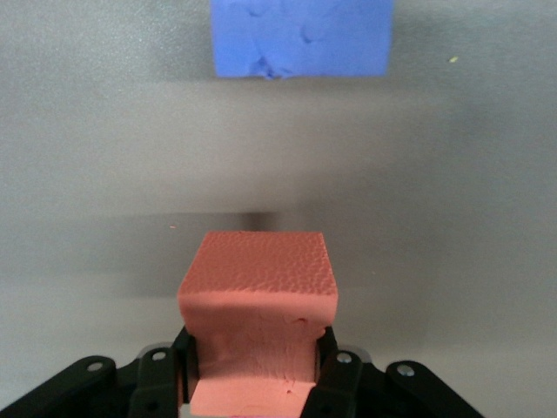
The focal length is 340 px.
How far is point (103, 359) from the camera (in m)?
0.11
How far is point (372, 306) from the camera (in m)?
0.24
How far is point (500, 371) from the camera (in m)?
0.28
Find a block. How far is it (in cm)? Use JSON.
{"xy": [258, 295], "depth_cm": 12.2}
